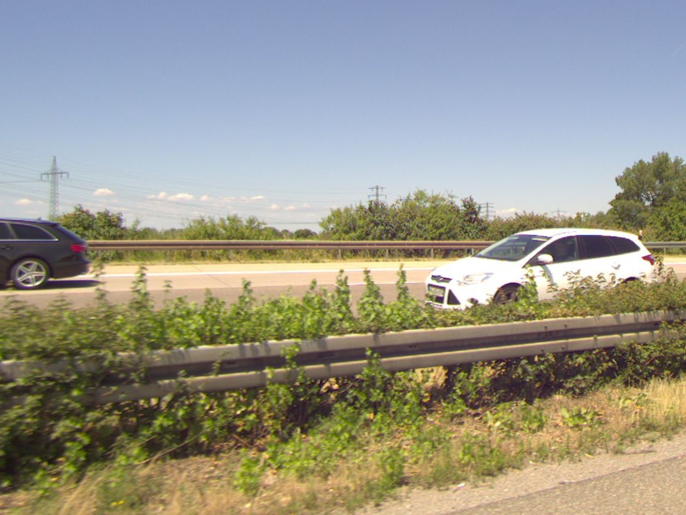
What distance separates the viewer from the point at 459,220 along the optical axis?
95.9 feet

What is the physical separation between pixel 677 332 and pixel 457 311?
8.06 ft

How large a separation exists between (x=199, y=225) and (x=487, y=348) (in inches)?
838

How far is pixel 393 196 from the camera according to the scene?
95.3ft

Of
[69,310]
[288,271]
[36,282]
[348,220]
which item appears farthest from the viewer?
[348,220]

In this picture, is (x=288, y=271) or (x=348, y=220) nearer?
(x=288, y=271)

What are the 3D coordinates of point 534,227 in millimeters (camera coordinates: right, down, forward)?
(9700, -1434, 30850)

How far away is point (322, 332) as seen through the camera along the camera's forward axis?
4521mm

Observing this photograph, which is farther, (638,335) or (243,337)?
(638,335)

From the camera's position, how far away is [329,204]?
28.3 meters

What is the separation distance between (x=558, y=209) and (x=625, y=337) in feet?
94.8

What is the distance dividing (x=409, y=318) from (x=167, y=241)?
11414 millimetres

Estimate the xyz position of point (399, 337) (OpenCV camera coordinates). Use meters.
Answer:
(0.44, 0.57, 4.77)

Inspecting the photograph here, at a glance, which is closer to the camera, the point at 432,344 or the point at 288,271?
the point at 432,344

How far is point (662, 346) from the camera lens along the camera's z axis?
5.59 m

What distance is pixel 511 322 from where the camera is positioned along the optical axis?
198 inches

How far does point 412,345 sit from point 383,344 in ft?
0.73

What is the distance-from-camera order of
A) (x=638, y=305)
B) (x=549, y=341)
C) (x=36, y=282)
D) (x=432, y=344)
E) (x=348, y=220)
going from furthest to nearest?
(x=348, y=220) → (x=36, y=282) → (x=638, y=305) → (x=549, y=341) → (x=432, y=344)

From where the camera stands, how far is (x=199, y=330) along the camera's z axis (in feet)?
14.3

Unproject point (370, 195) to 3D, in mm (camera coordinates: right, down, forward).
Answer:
(1284, -2616, 27907)

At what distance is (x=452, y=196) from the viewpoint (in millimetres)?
29720

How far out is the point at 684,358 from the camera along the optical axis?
20.7 feet

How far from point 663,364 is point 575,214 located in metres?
29.0
